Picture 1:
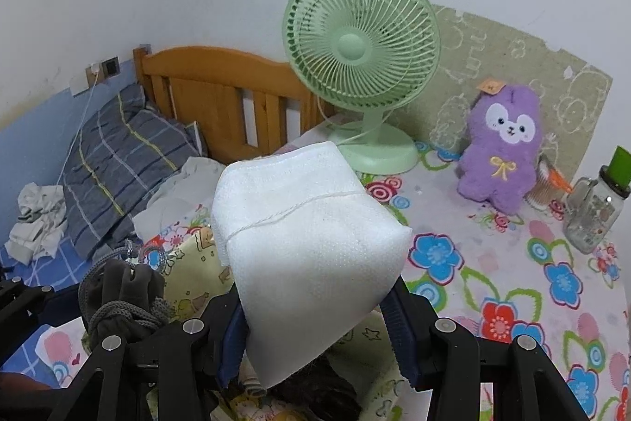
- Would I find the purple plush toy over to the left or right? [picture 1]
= right
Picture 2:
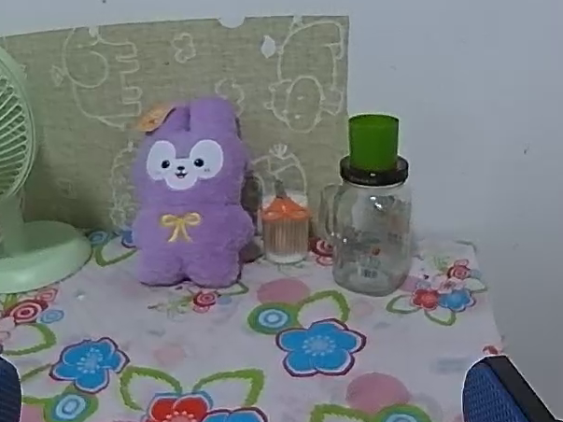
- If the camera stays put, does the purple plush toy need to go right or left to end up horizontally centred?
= right
